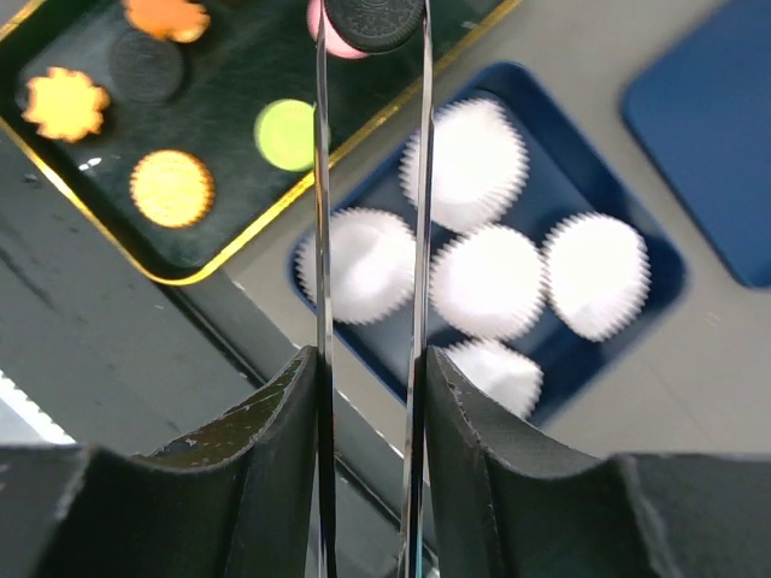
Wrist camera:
Side to side, the width of the black round cookie seen at (146,65) is about 45 mm.
The 3D distance between the black tray seen at (253,60) and the dark blue tray seen at (571,181) comes to 228 mm.
Measured from the camera, the dark blue tray seen at (571,181) is 326 mm away.
